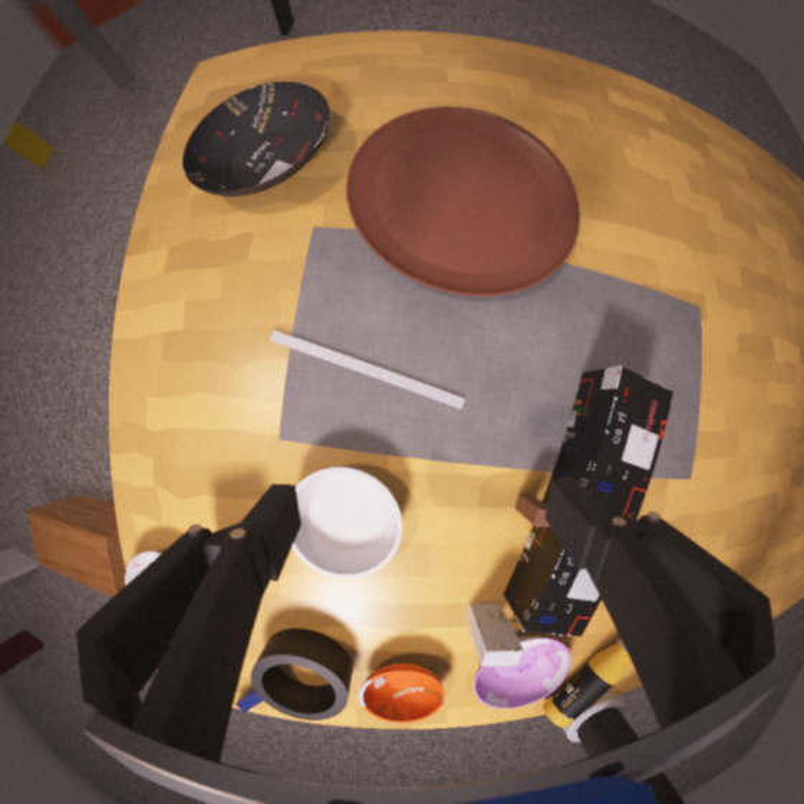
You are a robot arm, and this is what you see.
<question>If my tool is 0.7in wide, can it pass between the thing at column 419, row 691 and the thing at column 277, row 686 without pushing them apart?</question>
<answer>no</answer>
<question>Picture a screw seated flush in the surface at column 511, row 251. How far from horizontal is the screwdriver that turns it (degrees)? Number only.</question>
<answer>90</answer>
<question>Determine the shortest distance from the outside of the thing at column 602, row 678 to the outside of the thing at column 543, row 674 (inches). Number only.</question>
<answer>1.0</answer>
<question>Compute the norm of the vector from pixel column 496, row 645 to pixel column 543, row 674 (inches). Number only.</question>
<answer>5.9</answer>
